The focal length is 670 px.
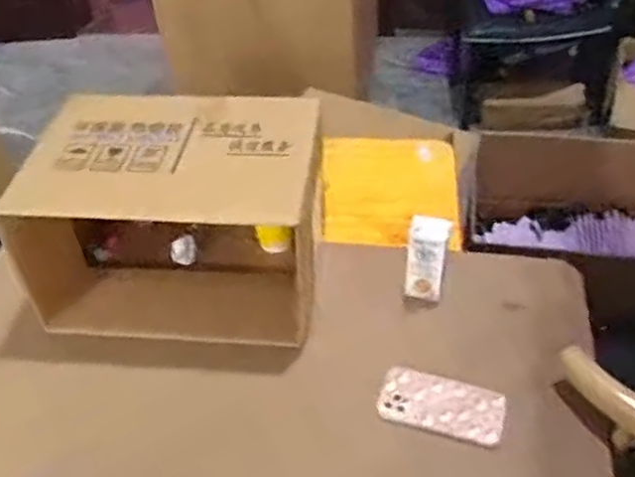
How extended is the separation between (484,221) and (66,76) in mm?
1704

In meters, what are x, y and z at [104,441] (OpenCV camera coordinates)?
(-0.341, 0.325, 1.074)

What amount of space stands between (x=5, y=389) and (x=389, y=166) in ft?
2.423

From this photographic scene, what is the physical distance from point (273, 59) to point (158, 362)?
47.16 inches

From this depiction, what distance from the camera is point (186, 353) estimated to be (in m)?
0.978

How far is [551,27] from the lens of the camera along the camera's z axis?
199.2 cm

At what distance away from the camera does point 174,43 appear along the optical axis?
82.00 inches

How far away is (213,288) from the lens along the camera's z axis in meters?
1.025

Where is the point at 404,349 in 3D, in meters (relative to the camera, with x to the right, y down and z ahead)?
(0.134, 0.171, 1.039)

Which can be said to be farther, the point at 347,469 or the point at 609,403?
the point at 347,469

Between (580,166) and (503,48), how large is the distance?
0.759 metres

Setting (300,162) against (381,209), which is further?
(381,209)

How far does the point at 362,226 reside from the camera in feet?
3.736

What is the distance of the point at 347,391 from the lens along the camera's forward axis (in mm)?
1084

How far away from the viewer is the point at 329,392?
3.575 feet

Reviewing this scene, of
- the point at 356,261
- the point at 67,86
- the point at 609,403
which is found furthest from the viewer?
the point at 67,86

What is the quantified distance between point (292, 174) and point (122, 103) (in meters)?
0.316

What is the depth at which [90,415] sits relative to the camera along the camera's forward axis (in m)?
1.073

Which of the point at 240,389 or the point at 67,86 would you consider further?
the point at 67,86

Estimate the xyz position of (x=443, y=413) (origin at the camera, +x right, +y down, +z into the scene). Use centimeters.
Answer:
(15.8, 22.1, 84.7)

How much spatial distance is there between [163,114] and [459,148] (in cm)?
68.9

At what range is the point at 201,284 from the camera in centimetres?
102.8

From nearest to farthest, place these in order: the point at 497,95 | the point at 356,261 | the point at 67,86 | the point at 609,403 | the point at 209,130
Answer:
1. the point at 609,403
2. the point at 209,130
3. the point at 356,261
4. the point at 497,95
5. the point at 67,86
